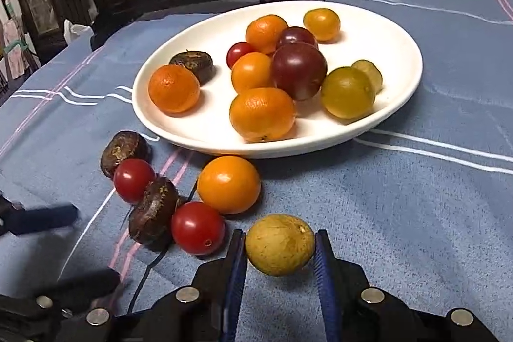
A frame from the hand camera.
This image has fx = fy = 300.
(1) Tell me if the white plate @ x=401, y=96 is up or down from the yellow-brown fruit @ x=280, y=244 in this photo. Answer in JSON.
Solution: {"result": "up"}
(2) In the camera image, is the orange @ x=229, y=184 up or down from the yellow-brown fruit @ x=280, y=244? Answer in JSON.
Solution: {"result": "up"}
(3) Does the white plate @ x=401, y=96 have to move farther from or closer to the camera to get to the yellow-brown fruit @ x=280, y=244? Answer in JSON.
Solution: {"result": "closer"}
(4) Is the yellow-brown fruit @ x=280, y=244 over 1 centimeter wide? Answer in JSON.
Solution: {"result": true}
(5) Someone wants to drag the white plate @ x=401, y=96 to the orange @ x=229, y=184. Do they drag it right or left in the picture? Answer in JSON.
Solution: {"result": "left"}
(6) Okay, so there's the orange @ x=229, y=184. Is the yellow-brown fruit @ x=280, y=244 closer to the camera than that, or farther? Answer in JSON.
Solution: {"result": "closer"}
(7) With the white plate @ x=401, y=96 as the goal, is the required motion of the yellow-brown fruit @ x=280, y=244 to the left or to the right in the image? Answer in JSON.
Solution: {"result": "right"}
